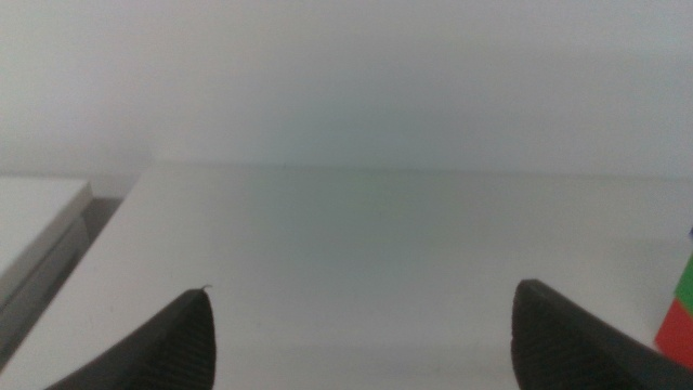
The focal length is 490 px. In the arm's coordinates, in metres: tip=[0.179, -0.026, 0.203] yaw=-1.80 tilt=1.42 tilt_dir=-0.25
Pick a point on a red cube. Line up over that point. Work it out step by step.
Red cube: at (678, 329)
Spot straight below the gripper: below the image
Offset right in the image ≈ 0.265 m
Offset up in the image ≈ 0.182 m
Image right, in the arm's axes = (cos(yaw), sin(yaw)) = (cos(-1.80), sin(-1.80)) = (-0.227, -0.974)
Image up, in the arm's axes = (-sin(yaw), cos(yaw)) = (0.974, -0.227)
Move = offset right × image right + offset up × image up = 0.265 × (-0.227, -0.974) + 0.182 × (0.974, -0.227) = (0.117, -0.299) m
Goal = tip + move = (0.179, -0.026) + (0.117, -0.299) = (0.296, -0.325) m
Length of the move = √(0.117² + (-0.299)²) = 0.321 m
Lined up already (within 0.02 m)? 0.321 ≥ 0.02, so no
